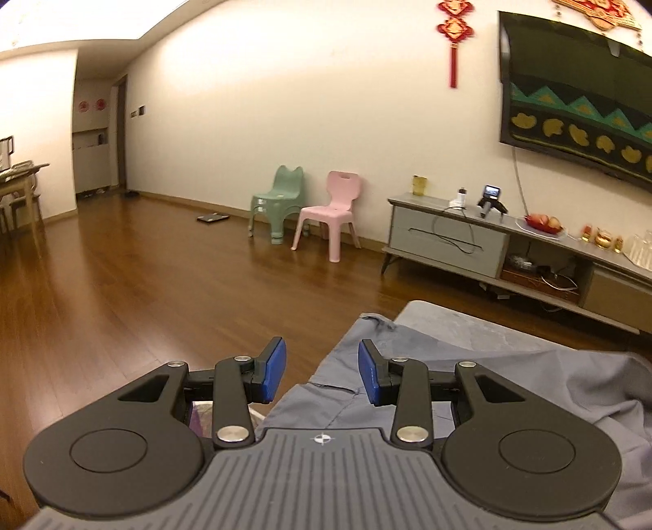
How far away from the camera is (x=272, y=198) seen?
85.84 inches

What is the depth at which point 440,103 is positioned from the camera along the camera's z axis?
1.594 metres

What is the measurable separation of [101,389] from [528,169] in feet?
7.587

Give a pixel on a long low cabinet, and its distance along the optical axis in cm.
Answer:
(448, 240), 150.1 cm

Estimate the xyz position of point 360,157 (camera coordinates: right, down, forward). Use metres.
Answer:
(0.277, -0.827, 2.047)

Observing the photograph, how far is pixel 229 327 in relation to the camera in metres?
1.295

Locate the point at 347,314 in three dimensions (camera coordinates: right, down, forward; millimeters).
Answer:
(127, 182, 1436)

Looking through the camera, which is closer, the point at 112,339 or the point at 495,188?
the point at 112,339

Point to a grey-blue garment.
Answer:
(529, 387)

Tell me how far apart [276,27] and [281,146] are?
45.36 inches

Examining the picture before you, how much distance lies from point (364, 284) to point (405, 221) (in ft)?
1.380

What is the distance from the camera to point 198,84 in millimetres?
2747

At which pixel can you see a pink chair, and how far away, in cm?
(333, 211), 204.1 cm

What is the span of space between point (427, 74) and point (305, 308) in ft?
5.311

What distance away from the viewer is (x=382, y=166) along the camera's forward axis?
196.7cm

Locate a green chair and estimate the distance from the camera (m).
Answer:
(281, 204), 2.201 m

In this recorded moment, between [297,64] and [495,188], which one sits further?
[297,64]

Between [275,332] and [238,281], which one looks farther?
[238,281]

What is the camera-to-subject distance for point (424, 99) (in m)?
1.644

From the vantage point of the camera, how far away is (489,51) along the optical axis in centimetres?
127.5

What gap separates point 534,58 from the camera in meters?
1.053

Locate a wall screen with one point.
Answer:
[579,122]
